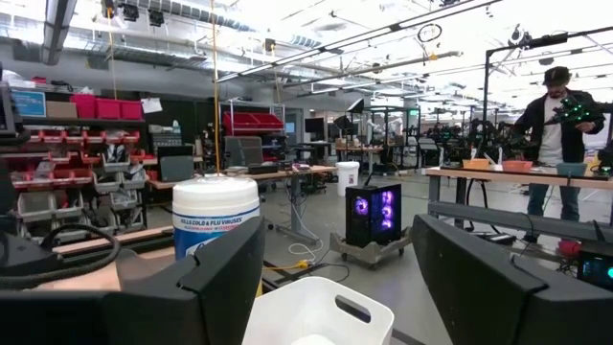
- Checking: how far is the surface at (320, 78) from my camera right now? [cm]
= 530
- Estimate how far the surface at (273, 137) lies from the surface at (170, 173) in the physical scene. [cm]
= 182
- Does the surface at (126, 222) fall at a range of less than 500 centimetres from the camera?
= Yes.
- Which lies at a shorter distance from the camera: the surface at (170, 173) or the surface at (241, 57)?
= surface at (170, 173)
